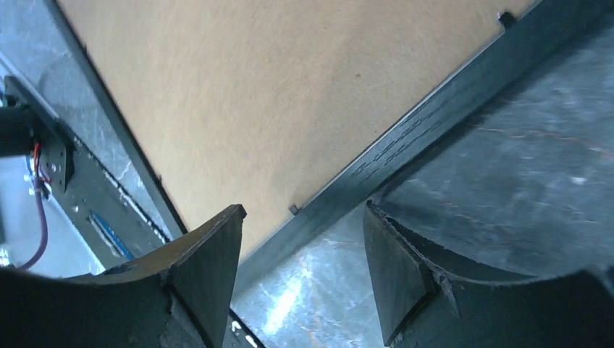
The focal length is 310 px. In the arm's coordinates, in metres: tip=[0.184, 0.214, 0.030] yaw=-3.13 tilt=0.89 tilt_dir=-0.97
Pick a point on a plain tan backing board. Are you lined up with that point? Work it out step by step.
Plain tan backing board: pixel (261, 86)
Where the gripper would land if lowered vertically: (326, 200)
Error right in the image ≈ -0.042 m
Error up in the image ≈ 0.061 m
Image right, in the arm's axes = (cos(yaw), sin(yaw)) = (cos(-3.13), sin(-3.13)) = (-1.000, -0.012)
Image up, in the arm's axes = (-sin(yaw), cos(yaw)) = (0.012, -1.000)
Move = error right × image right + error up × image up = -0.042 × (-1.000, -0.012) + 0.061 × (0.012, -1.000) = (0.043, -0.060) m
Target = tip + move = (0.184, 0.214) + (0.043, -0.060) = (0.227, 0.154) m
Length of the move = √(0.043² + (-0.060)²) = 0.074 m
Lined up (within 0.02 m)? 0.074 ≥ 0.02, so no
